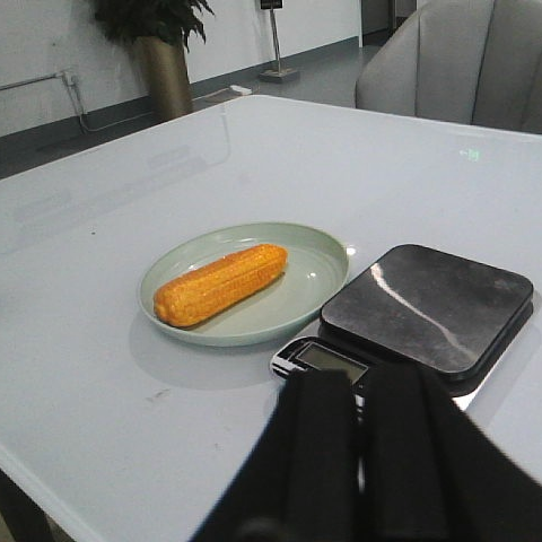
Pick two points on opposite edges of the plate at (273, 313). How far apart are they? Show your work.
Real span ≈ 19.2 cm
Edges: (142, 310), (348, 258)
Span in pixels = √((348 - 142)² + (310 - 258)²) = 212 px
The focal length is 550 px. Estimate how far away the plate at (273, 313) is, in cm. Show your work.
Depth = focal length · real span / span in pixels = 550 · 19.2 / 212 = 49.8 cm
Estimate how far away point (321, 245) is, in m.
0.577
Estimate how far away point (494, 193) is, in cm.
70.4
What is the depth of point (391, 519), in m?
0.071
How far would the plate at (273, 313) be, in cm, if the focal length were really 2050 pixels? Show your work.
Depth = focal length · real span / span in pixels = 2050 · 19.2 / 212 = 185.7 cm
